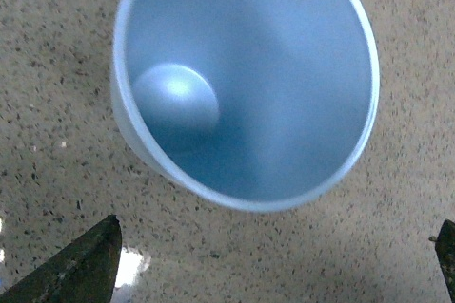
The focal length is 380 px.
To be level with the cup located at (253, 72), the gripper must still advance 0.084 m.
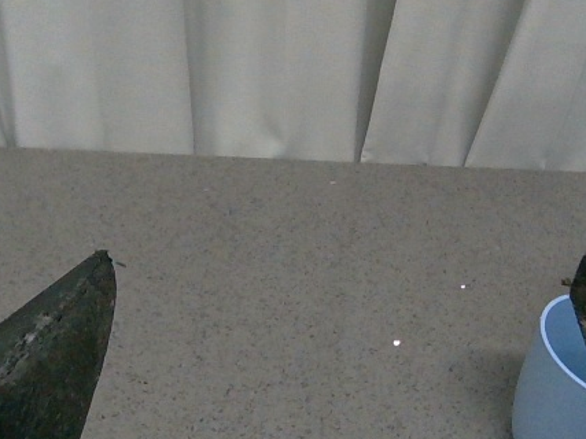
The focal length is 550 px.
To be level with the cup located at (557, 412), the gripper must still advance 0.122 m.
